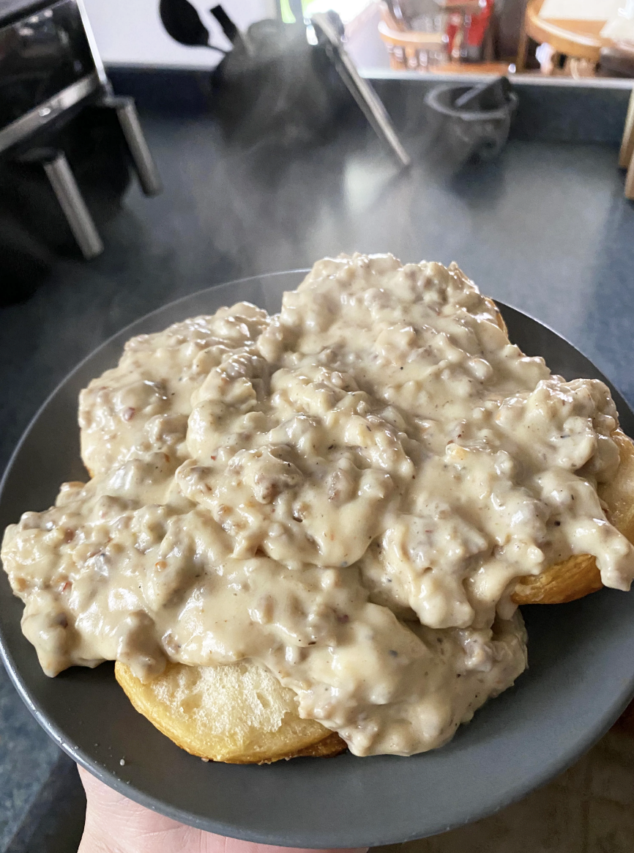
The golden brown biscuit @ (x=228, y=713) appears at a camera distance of 27.3 centimeters.
